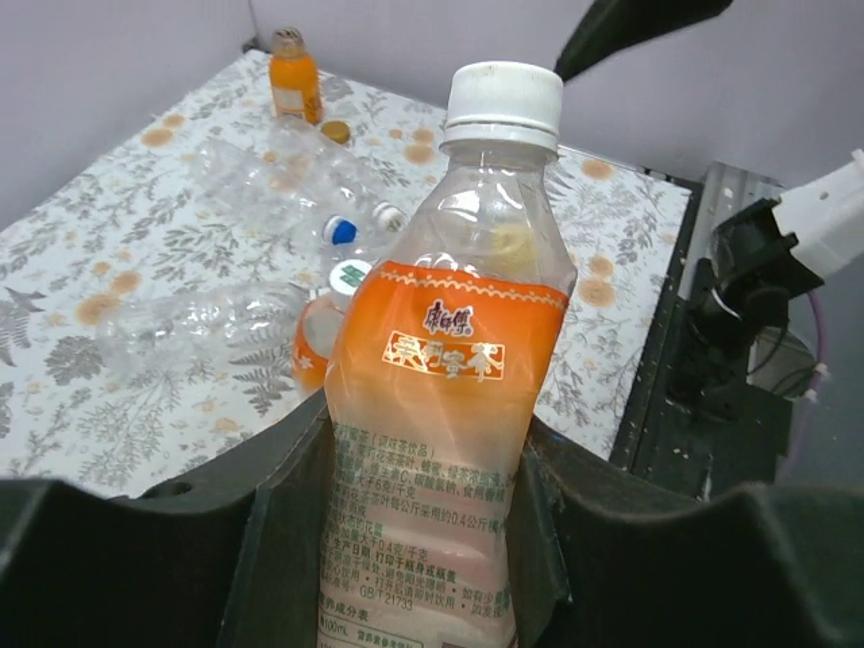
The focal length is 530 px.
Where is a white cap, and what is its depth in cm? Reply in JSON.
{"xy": [505, 101], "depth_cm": 12.8}
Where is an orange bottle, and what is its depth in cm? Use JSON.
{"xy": [294, 87], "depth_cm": 68.1}
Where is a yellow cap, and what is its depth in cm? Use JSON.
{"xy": [338, 131], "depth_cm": 71.5}
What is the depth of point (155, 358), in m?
0.52
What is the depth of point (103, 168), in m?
0.67
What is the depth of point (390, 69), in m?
0.82
